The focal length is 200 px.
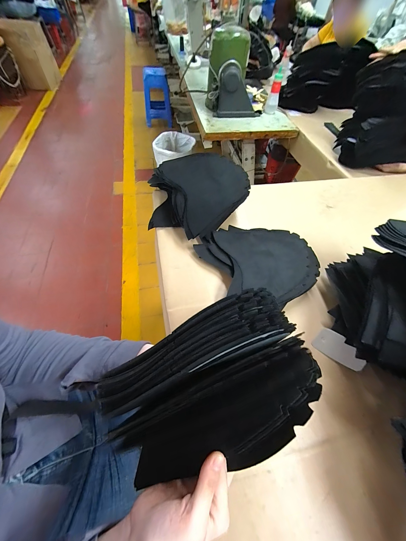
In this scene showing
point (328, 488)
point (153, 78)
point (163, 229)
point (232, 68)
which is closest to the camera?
point (328, 488)

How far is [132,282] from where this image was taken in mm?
1343

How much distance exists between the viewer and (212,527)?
18.7 cm

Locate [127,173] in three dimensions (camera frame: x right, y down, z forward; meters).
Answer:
(-0.680, -0.876, 1.830)

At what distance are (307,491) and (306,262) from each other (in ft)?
1.414

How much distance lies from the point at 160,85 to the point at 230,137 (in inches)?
66.03

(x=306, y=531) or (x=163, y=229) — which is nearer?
(x=306, y=531)

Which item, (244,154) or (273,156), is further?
(273,156)

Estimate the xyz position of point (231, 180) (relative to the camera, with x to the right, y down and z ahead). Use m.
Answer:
(0.085, -0.267, 0.602)

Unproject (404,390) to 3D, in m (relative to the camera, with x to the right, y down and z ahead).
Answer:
(0.394, 0.234, 0.396)

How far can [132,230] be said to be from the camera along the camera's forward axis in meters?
1.590

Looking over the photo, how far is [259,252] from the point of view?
538 millimetres

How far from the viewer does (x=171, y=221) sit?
0.623 meters

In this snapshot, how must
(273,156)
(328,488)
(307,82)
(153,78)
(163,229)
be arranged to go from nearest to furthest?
(328,488), (163,229), (307,82), (273,156), (153,78)

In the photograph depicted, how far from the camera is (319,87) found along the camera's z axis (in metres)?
1.155

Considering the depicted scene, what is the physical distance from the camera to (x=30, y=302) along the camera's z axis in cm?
118.5

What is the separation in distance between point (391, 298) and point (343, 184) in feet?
2.033

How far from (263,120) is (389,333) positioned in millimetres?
1315

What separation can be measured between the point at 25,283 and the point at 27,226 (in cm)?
52.4

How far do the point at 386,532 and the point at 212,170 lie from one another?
2.632ft

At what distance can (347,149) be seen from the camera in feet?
3.111

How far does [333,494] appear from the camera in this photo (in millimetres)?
324

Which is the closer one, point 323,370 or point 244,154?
point 323,370
